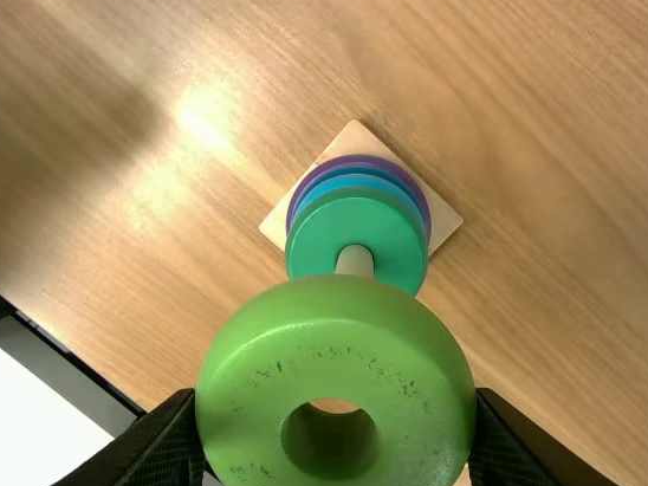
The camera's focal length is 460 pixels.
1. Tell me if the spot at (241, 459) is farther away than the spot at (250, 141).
no
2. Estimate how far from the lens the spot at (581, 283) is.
~27.5 centimetres
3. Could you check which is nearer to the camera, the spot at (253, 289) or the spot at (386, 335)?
the spot at (386, 335)
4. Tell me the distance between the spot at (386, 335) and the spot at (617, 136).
~24.9 centimetres
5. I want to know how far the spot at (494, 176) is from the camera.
~26.6 centimetres
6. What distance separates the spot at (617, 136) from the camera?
~25.4 centimetres
